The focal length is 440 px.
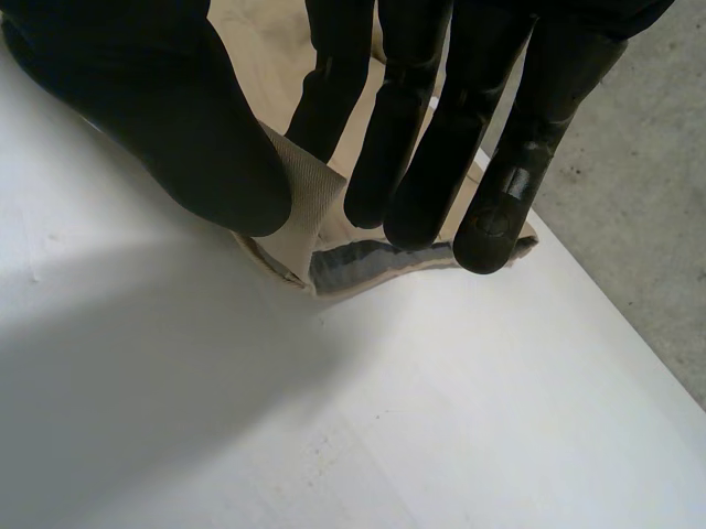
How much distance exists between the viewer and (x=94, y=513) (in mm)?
114

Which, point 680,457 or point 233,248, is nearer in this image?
point 233,248

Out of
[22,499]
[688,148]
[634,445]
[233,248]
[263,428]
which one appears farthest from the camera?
[688,148]

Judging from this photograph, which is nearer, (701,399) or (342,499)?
(342,499)

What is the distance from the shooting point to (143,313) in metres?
0.156

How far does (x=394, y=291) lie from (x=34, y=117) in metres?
0.198

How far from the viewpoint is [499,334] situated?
0.321 meters

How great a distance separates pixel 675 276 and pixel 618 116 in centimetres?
22.2

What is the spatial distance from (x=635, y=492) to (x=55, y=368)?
1.236 feet

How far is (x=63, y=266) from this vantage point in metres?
0.148

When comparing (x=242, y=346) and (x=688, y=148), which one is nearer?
(x=242, y=346)

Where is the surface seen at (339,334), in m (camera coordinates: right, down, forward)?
(-0.005, 0.036, 0.214)

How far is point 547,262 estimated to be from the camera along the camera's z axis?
52.8 cm

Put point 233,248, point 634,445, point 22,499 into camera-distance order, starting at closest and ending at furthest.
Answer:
point 22,499
point 233,248
point 634,445

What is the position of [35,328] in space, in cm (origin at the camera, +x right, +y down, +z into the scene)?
(-9.6, 2.1, 13.2)

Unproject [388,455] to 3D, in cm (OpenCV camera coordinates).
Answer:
(1.7, 8.4, 18.7)

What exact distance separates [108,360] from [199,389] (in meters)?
0.031

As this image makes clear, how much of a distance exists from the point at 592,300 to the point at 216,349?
53.2 cm

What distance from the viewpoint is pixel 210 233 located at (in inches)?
7.87

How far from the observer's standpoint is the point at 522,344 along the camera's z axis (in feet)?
1.106

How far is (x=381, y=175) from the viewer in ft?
0.458

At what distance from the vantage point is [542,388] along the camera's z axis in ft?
1.035

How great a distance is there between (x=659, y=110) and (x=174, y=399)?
63.5 centimetres
